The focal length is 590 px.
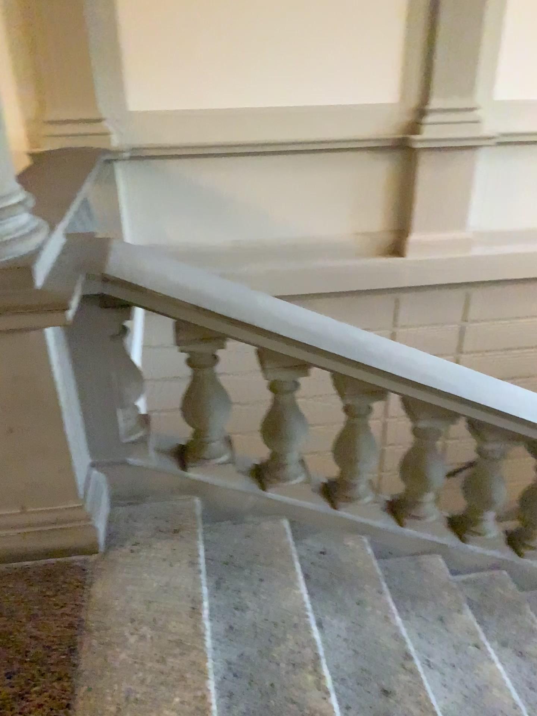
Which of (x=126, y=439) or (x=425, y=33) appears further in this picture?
(x=425, y=33)

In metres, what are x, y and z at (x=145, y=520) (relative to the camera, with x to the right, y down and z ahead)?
(-0.43, 0.60, 2.08)

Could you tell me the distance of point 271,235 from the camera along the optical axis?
4.59 meters

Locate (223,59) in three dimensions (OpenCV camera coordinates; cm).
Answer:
(-29, -197, 401)

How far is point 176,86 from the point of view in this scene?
4051 mm

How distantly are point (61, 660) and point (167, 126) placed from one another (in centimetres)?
350

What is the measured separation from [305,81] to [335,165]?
2.06 ft

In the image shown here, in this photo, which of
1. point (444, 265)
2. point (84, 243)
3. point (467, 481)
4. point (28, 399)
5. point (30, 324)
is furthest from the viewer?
point (444, 265)

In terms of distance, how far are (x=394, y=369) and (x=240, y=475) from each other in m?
0.70

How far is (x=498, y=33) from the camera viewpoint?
4203 mm

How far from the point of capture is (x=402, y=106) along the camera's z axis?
4309 millimetres

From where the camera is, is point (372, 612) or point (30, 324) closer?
point (30, 324)

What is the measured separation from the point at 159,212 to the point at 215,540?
2.86 meters

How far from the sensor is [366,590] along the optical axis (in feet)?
7.20

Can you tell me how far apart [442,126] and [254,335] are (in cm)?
319

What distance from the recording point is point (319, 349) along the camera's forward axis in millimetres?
1979

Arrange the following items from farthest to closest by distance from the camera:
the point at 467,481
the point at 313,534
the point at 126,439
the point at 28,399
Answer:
the point at 467,481 → the point at 313,534 → the point at 126,439 → the point at 28,399

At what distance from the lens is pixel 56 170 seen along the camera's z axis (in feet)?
11.8

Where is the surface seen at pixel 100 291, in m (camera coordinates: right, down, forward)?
(-0.51, -0.18, 1.80)

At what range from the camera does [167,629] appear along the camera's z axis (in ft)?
5.49

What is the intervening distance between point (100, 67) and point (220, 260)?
1.52 m

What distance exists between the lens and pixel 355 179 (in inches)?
178

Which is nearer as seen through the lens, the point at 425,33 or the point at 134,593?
the point at 134,593
